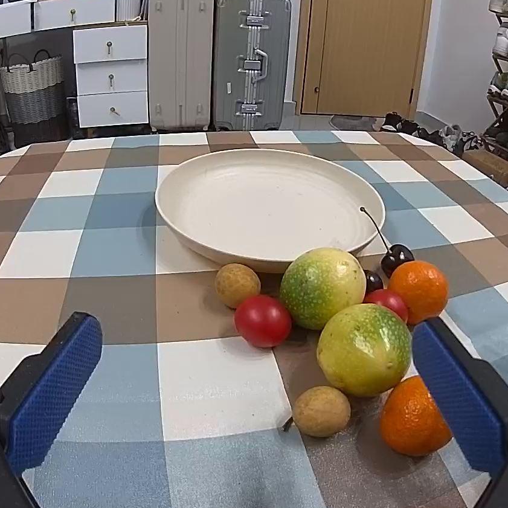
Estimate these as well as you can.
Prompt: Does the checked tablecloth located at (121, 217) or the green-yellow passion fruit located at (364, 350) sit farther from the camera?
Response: checked tablecloth

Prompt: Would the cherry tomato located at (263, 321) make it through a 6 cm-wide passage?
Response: Yes

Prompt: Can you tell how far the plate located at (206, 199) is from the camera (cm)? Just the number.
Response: 39.5

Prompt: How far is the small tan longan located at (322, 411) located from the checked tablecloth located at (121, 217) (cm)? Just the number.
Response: 27.9

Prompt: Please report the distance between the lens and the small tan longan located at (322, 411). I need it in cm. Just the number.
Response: 17.0

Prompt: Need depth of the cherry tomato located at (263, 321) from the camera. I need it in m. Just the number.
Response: 0.226

